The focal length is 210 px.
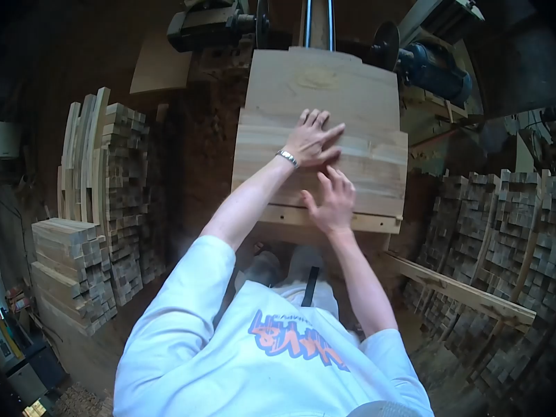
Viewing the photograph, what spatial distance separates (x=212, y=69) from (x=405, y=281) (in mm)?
1689

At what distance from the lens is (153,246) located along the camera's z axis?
3.549 feet

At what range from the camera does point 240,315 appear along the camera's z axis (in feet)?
0.881

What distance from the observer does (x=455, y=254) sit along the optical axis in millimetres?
829

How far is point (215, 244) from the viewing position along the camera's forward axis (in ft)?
0.927

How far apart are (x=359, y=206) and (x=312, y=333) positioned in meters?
0.342

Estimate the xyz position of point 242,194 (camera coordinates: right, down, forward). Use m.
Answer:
(-0.057, -0.022, 0.344)

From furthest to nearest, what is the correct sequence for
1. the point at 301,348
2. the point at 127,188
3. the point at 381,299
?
the point at 127,188
the point at 381,299
the point at 301,348

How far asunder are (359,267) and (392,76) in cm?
57.1

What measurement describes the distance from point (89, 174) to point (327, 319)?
0.998 meters

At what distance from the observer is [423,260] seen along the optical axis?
3.675 feet

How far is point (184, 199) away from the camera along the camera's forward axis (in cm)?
128.8

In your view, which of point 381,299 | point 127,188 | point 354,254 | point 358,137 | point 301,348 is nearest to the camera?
point 301,348

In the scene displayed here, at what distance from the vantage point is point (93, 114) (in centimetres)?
60.0

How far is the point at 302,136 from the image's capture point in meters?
0.458

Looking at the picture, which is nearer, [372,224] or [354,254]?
[354,254]

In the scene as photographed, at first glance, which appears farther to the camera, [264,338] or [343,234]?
[343,234]

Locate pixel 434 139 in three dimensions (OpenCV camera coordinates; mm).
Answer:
(1191, -530, 1246)

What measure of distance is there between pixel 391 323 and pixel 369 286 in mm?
94

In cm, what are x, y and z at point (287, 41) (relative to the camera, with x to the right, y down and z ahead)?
(4.6, -79.3, 78.5)

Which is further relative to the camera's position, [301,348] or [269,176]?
[269,176]

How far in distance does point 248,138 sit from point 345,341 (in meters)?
0.484

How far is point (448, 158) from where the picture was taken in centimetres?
108.9
